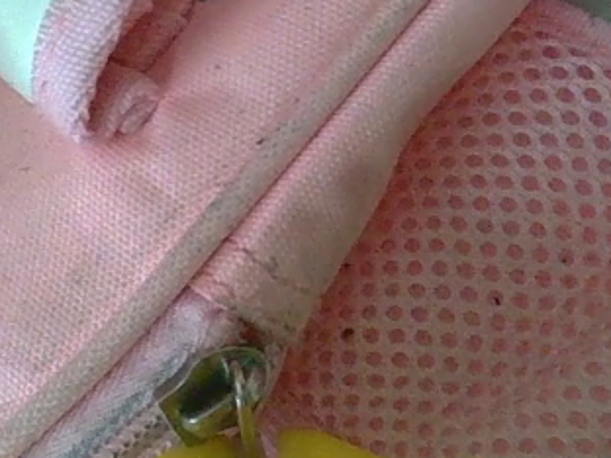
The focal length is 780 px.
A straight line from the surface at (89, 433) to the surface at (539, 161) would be seven centimetres long.
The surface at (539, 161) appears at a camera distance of twelve centimetres.
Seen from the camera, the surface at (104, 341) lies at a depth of nine centimetres.
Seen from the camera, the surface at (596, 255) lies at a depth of twelve centimetres.
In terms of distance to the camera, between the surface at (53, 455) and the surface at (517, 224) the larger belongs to the surface at (517, 224).
